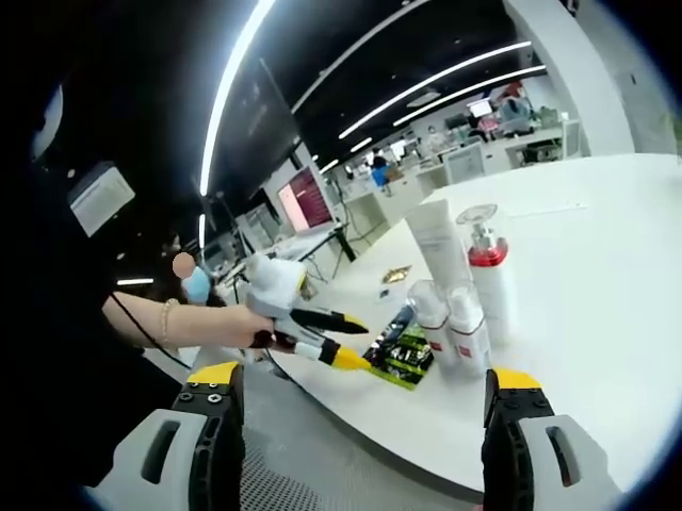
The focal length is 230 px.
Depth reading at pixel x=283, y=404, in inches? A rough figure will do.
Looking through the camera, pixel x=283, y=404 is about 11 inches away.
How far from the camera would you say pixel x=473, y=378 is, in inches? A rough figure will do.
The estimated depth of pixel x=473, y=378 from the camera is 8 inches.
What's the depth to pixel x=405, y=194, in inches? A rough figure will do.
The distance between the lens and pixel x=405, y=194 is 111 inches.
